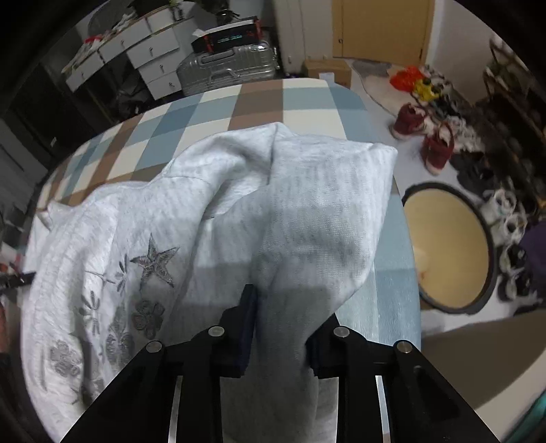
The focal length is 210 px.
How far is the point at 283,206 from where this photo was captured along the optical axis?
10.0cm

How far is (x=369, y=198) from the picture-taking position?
3.55 inches

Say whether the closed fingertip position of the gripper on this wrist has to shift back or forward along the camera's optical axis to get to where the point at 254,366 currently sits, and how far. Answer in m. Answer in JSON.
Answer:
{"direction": "back", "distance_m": 0.034}

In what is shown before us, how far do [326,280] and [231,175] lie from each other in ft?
0.316

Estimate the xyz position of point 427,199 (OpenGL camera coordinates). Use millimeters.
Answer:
(278, 68, -322)

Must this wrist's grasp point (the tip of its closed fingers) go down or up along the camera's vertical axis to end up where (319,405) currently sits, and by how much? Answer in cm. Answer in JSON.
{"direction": "down", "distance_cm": 6.1}

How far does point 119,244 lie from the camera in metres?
0.127

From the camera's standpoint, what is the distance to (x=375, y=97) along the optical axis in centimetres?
88.8

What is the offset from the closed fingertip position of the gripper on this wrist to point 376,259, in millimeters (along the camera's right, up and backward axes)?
(66, 20, -6)

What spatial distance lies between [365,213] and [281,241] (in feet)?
0.131

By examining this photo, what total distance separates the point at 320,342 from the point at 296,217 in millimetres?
54

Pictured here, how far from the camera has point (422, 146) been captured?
2.354 feet

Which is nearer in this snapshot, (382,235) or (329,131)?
(382,235)

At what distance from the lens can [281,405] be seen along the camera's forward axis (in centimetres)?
8.0

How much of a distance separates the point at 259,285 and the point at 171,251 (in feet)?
0.188

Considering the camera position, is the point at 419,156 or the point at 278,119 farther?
the point at 419,156

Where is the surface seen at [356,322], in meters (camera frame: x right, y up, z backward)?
(0.049, -0.055, -0.120)

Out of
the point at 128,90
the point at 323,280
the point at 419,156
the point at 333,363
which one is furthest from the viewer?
the point at 128,90

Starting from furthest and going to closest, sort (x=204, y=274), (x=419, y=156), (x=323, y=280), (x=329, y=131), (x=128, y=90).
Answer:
(x=128, y=90)
(x=419, y=156)
(x=329, y=131)
(x=204, y=274)
(x=323, y=280)

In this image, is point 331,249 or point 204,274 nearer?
point 331,249

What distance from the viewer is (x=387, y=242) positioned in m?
0.139

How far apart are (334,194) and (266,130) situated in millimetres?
80

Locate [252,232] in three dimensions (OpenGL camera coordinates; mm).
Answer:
(-14, 1, -113)

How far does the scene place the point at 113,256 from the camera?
126 millimetres

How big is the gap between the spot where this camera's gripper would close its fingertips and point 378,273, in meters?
0.067

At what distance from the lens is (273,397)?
0.275 ft

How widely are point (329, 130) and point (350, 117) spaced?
0.038 m
